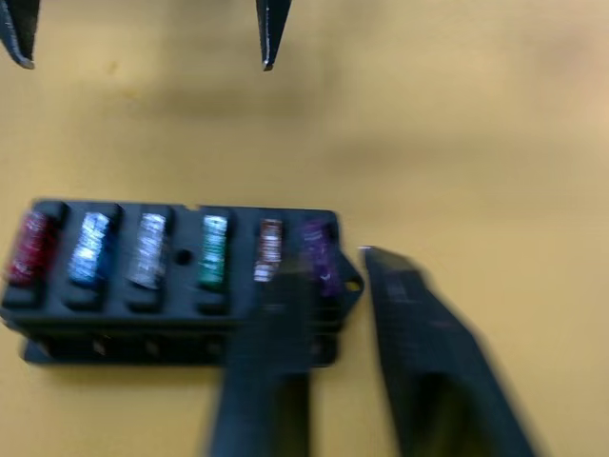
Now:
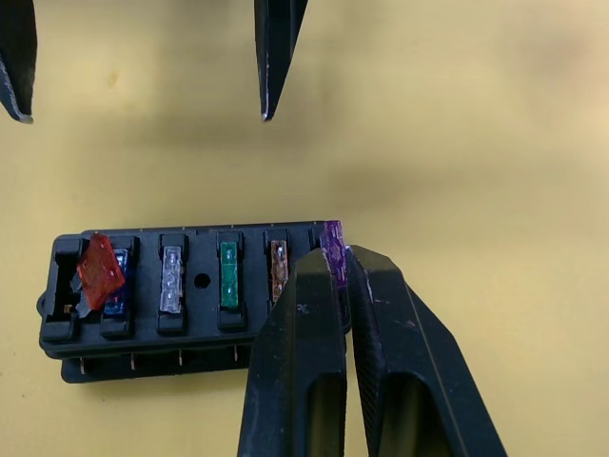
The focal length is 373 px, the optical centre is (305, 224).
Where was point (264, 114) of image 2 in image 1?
[264, 62]
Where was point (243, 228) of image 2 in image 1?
moved
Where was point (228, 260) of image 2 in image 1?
moved
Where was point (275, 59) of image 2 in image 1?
[274, 2]
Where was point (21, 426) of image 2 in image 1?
out of view
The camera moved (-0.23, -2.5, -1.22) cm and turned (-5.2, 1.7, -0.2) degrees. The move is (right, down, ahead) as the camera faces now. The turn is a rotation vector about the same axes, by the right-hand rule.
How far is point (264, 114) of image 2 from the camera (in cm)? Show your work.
Same point in image 1: (264, 62)
Lens distortion: small
Without the rotation = (264, 62) rotated by (5.2, -1.7, 0.2) degrees = (251, 19)
Parallax in y = 19 − 114 = -95 px
Pixels from centre = 19 − 224 = -205 px
Depth = (focal length × move down − pixels from centre × move ahead) ÷ parallax = (373 × (-2.5) − (-205) × (-1.22)) ÷ (-95) = (-932.5 − 250.1) ÷ (-95) = -1182.6 ÷ (-95) = 12.4 cm
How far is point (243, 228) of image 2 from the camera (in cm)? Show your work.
Same point in image 1: it moved, so can't triangulate
Estimated depth ≈ 12.8 cm
